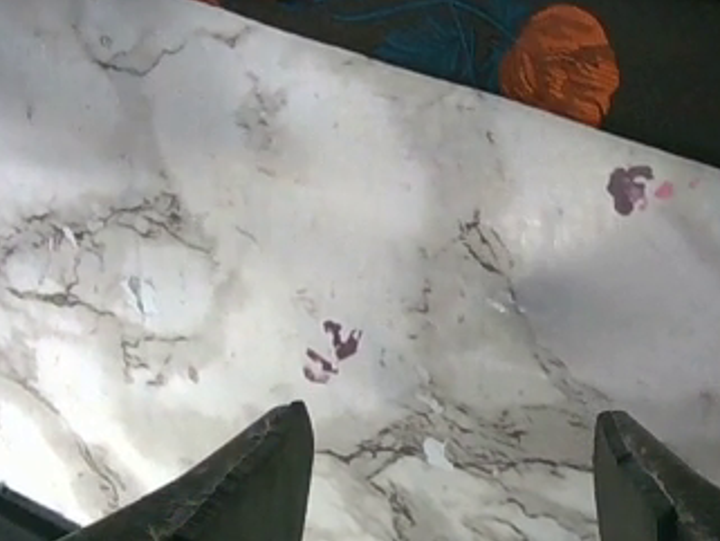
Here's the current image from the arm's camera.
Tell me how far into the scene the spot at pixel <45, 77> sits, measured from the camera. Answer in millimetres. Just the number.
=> 246
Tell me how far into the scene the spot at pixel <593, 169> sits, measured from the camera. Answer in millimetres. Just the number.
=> 157
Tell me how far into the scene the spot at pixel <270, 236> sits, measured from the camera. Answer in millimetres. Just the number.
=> 211
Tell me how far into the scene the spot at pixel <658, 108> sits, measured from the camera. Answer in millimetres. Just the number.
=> 140
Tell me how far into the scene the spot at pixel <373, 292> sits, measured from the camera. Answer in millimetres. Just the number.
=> 196
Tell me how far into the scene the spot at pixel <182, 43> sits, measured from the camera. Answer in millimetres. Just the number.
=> 213
